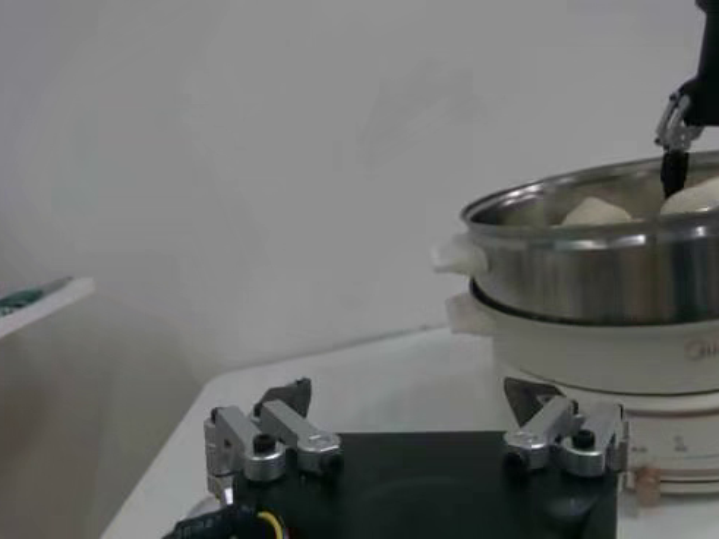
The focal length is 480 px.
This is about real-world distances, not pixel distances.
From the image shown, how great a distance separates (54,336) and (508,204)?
29.15 inches

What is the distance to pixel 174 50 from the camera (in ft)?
2.271

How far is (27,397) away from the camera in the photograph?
83.1 cm

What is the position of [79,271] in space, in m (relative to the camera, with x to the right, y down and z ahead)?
(-0.440, 0.004, 0.776)

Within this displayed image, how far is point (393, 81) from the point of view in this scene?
68.7 centimetres

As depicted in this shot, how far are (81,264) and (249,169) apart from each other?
1.020 ft

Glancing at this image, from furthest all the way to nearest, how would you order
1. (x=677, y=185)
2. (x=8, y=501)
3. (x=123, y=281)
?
1. (x=8, y=501)
2. (x=123, y=281)
3. (x=677, y=185)

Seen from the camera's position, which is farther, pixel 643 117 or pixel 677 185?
pixel 643 117

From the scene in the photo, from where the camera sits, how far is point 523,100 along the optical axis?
0.683m

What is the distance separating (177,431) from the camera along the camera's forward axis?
643 millimetres

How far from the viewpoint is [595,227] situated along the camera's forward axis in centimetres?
31.1

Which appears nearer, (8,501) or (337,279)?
(337,279)

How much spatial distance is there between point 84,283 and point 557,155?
27.06 inches

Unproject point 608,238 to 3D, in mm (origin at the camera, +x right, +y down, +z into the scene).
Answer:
(164, -21, 307)

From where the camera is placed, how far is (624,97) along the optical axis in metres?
0.674

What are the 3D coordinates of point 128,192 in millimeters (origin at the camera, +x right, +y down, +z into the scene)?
(-349, -116, 744)

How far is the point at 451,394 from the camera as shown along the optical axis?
0.569 metres

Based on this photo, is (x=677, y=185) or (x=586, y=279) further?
(x=677, y=185)

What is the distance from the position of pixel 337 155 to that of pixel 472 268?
0.377 meters

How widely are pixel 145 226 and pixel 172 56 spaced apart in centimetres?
25.1

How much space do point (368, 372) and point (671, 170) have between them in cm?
44.1

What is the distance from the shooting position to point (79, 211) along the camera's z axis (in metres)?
0.754

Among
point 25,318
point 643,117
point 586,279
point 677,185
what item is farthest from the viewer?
point 643,117
